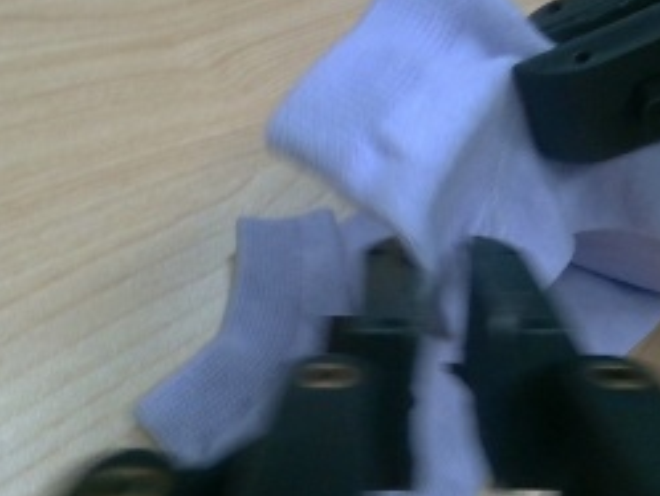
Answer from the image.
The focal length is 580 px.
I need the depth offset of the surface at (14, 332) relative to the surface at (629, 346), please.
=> approx. -0.026 meters
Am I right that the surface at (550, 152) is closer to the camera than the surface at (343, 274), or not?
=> yes
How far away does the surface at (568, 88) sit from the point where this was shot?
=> approx. 0.099 meters
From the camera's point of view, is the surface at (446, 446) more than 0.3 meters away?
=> no
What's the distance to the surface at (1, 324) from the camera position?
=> approx. 0.139 meters
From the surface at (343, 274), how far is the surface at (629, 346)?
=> approx. 0.089 meters
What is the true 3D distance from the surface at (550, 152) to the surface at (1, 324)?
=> approx. 0.127 meters
